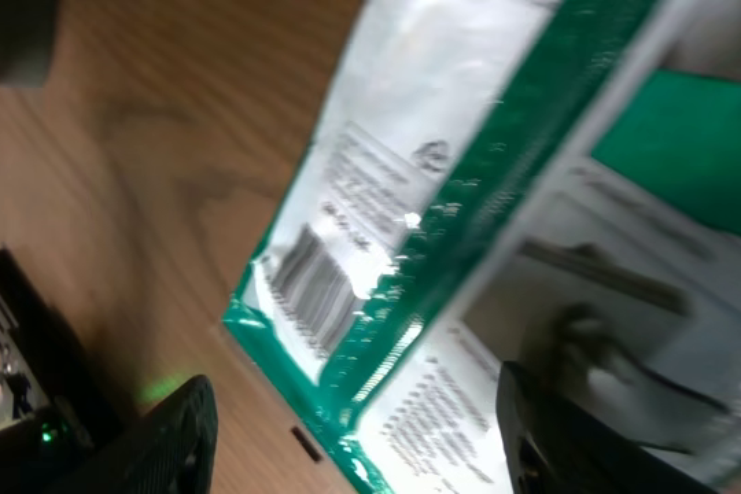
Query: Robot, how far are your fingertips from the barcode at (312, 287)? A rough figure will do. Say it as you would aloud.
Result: six centimetres
